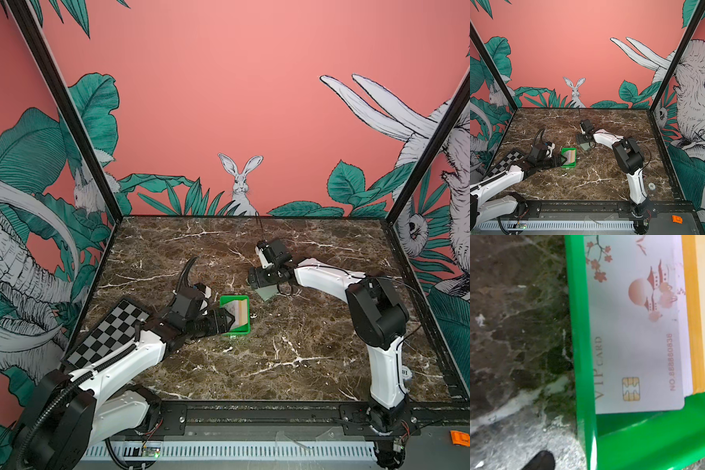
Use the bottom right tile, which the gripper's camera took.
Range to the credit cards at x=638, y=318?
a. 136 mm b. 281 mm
a
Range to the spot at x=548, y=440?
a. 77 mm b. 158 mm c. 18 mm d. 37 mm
b
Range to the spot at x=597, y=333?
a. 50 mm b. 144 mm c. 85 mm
b
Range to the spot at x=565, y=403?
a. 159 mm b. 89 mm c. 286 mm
a
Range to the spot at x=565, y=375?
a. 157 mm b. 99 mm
a
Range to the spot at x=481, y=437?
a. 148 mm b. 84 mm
a
